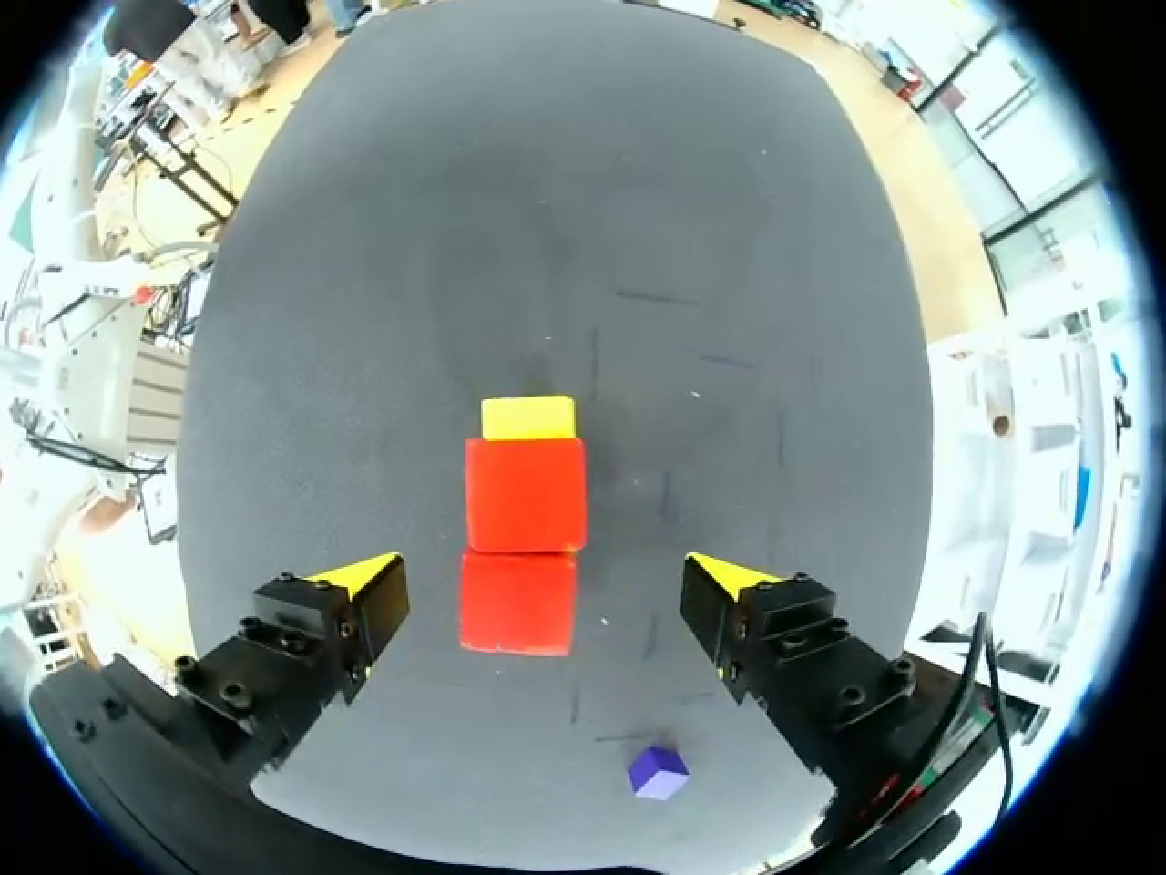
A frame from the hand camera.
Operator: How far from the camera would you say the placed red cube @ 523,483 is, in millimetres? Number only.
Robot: 98
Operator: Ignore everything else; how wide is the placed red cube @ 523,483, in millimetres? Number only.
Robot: 31
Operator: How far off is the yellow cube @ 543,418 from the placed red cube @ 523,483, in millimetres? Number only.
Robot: 36
